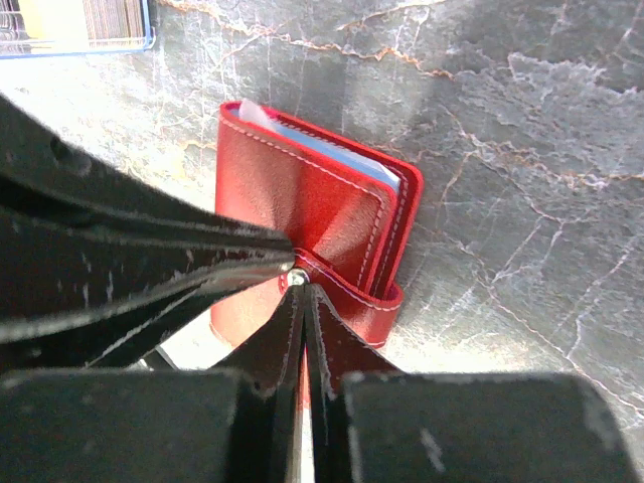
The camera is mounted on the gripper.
[request] Checking: how far is the pale blue credit card seen at (x=328, y=151) from my camera right now (cm)? Round it. Spell it out.
[reply] Thirteen centimetres
[request] quick check: the small metal snap seen at (x=296, y=276) or the surface at (x=71, y=190) closer to cam?
[reply] The surface at (x=71, y=190)
[request] How do the surface at (x=543, y=94) and the surface at (x=504, y=369) compare, which is closer to the camera?
[reply] The surface at (x=543, y=94)
[request] Let me know the depth of the surface at (x=592, y=60). I need it in cm. Round it. Spell it out.
[reply] Ten centimetres
[request] Find the distance between the surface at (x=500, y=274) and the camera. I need it in cm. Round it. Spell it out.
[reply] Thirteen centimetres
